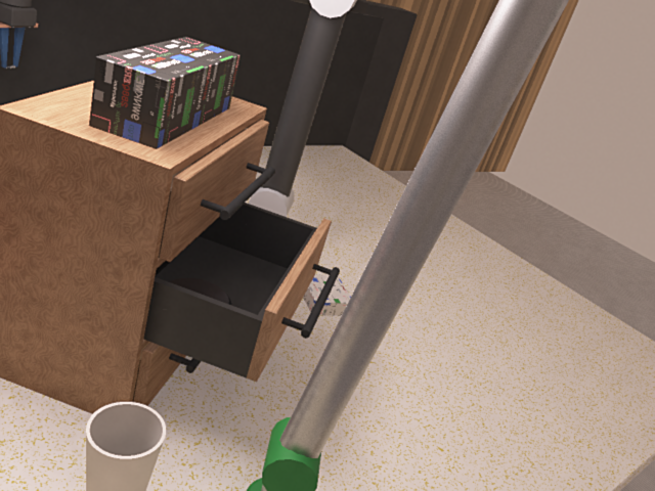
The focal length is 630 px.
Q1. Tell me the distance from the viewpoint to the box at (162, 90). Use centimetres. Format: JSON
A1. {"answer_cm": 58.2}

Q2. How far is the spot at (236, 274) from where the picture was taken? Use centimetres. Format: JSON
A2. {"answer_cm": 84.7}

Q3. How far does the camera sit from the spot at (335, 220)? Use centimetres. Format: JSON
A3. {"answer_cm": 139.2}

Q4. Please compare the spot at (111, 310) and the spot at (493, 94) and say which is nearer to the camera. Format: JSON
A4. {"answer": "spot at (493, 94)"}

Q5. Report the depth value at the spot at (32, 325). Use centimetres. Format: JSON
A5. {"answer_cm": 68.6}

